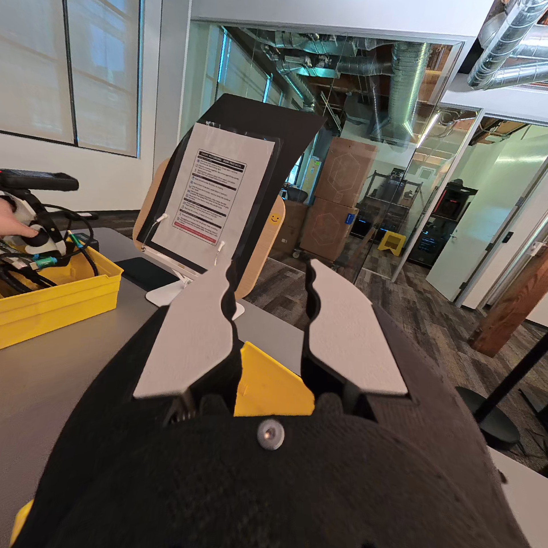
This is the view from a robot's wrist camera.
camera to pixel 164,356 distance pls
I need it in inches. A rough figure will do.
3 in
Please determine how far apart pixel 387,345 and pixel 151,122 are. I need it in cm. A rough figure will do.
399 cm
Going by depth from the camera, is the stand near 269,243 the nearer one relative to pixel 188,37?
yes
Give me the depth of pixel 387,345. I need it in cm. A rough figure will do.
8 cm
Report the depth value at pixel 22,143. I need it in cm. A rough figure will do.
213 cm
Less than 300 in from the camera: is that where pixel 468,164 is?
yes
